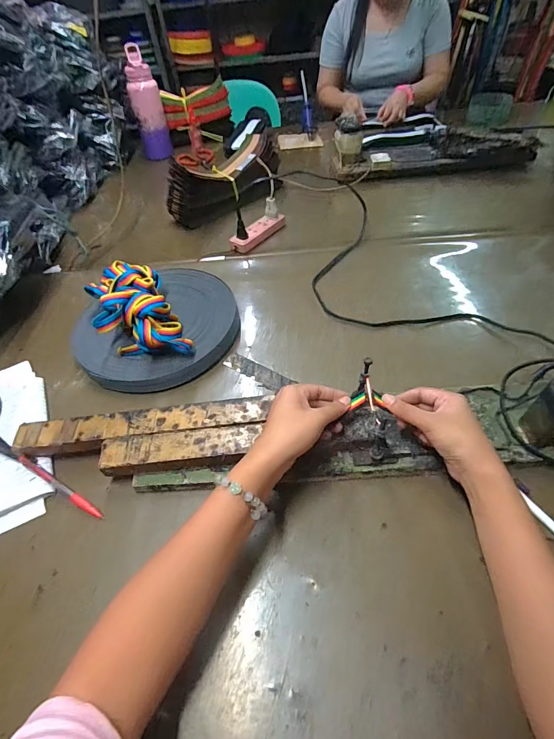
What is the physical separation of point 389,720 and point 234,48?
8.228 ft

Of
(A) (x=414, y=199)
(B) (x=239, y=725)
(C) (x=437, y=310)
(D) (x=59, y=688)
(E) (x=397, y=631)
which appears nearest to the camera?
(D) (x=59, y=688)

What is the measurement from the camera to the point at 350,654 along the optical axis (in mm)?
327

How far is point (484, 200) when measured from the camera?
91.2 centimetres

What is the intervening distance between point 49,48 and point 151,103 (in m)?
0.284

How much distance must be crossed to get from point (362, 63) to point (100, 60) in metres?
0.912

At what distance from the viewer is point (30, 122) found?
796 mm

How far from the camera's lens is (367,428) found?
421 mm

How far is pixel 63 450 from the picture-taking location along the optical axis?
0.445 m

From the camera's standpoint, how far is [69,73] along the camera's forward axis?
0.906m

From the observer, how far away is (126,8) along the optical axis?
5.582 ft

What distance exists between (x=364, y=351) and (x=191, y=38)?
2166 millimetres

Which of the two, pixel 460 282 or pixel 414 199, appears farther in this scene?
pixel 414 199

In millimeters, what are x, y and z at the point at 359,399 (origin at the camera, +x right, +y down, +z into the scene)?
(95, 34, 413)

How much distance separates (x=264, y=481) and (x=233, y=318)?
0.319m

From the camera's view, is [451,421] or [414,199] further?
[414,199]

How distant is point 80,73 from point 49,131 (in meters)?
0.237

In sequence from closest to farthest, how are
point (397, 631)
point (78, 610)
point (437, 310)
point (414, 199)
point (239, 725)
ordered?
point (239, 725), point (397, 631), point (78, 610), point (437, 310), point (414, 199)

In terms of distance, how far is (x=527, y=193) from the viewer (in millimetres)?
905

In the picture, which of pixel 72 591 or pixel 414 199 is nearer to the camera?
pixel 72 591

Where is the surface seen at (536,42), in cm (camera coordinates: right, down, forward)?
(105.9, -133.2, 147.7)

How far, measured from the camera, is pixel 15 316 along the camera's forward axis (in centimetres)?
72.9

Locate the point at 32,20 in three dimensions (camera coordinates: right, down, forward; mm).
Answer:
(-540, -770, 800)
